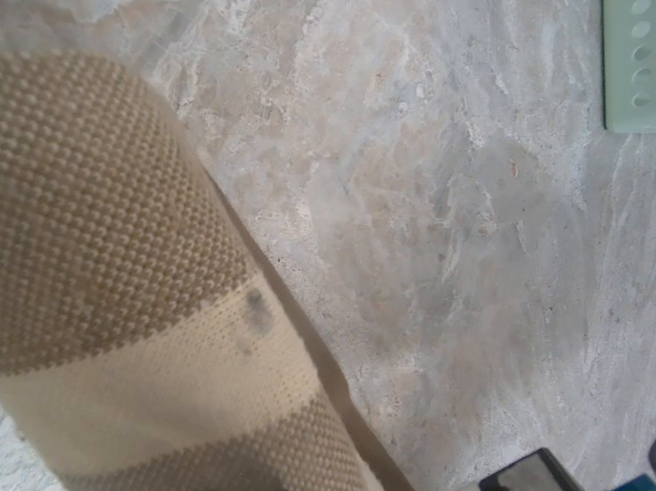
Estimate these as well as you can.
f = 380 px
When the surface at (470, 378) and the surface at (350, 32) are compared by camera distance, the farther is the surface at (470, 378).
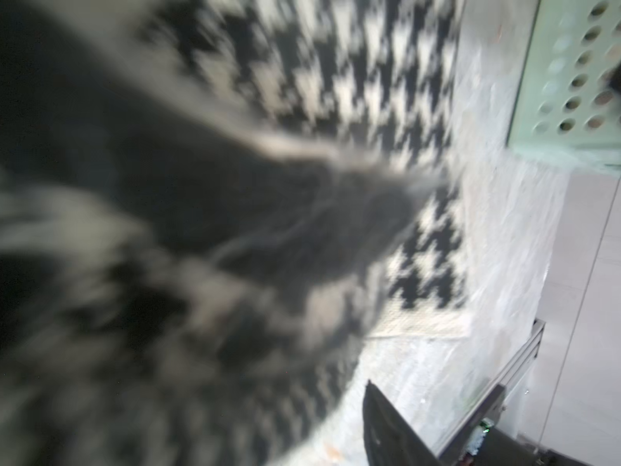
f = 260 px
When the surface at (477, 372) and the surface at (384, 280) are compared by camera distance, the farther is the surface at (477, 372).
